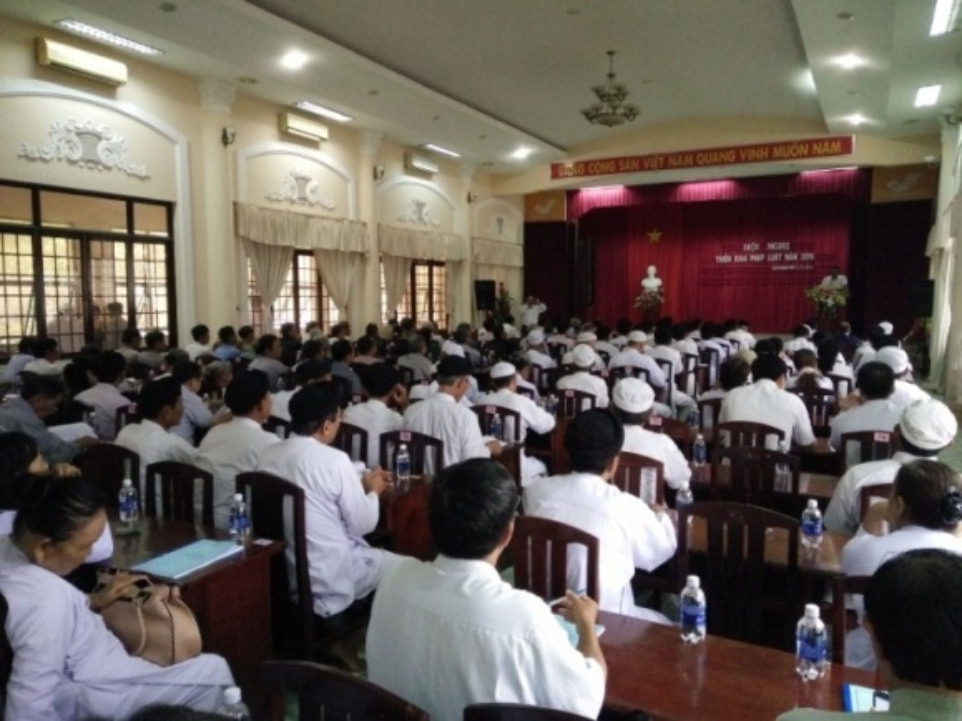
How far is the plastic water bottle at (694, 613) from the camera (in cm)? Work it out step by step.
Endpoints: (693, 574), (693, 643)
Real span ≈ 17.9 cm
Apparent span = 643 - 574 = 69 px
Focal length ≈ 730 px
Distance from the camera = focal length · real span / apparent span = 730 · 17.9 / 69 = 189.4 cm
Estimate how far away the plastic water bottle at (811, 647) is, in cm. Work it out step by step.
Endpoints: (812, 603), (811, 680)
Real span ≈ 18.3 cm
Apparent span = √((812 - 811)² + (680 - 603)²) = 77 px
Distance from the camera = focal length · real span / apparent span = 730 · 18.3 / 77 = 173.5 cm
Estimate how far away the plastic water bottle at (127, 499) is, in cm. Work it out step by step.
Endpoints: (127, 476), (129, 528)
Real span ≈ 21.0 cm
Apparent span = √((129 - 127)² + (528 - 476)²) = 52 px
Distance from the camera = focal length · real span / apparent span = 730 · 21.0 / 52 = 294.8 cm
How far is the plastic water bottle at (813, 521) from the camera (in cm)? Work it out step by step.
Endpoints: (812, 498), (811, 549)
Real span ≈ 18.5 cm
Apparent span = √((812 - 811)² + (549 - 498)²) = 51 px
Distance from the camera = focal length · real span / apparent span = 730 · 18.5 / 51 = 264.8 cm
